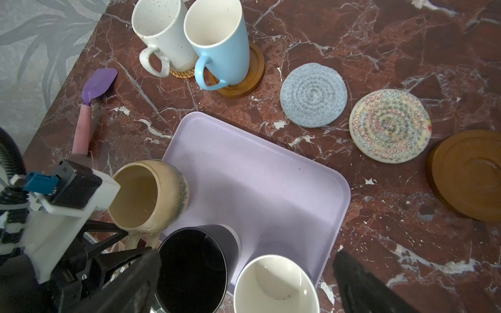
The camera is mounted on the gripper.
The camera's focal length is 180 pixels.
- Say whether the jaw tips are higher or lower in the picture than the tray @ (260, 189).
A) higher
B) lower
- B)
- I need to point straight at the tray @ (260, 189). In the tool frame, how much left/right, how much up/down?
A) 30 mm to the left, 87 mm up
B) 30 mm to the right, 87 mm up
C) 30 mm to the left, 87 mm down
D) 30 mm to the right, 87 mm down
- D)
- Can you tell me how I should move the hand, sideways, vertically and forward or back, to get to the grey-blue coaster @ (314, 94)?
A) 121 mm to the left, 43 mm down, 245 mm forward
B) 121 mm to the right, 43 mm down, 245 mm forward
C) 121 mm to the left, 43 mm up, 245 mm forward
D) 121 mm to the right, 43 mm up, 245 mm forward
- D)
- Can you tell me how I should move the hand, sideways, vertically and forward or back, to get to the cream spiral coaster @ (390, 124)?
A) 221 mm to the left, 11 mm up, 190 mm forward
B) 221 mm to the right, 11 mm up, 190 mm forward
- B)
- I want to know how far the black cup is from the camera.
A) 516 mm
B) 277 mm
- B)
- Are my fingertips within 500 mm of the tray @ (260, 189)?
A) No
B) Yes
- B)
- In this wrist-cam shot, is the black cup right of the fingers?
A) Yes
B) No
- B)
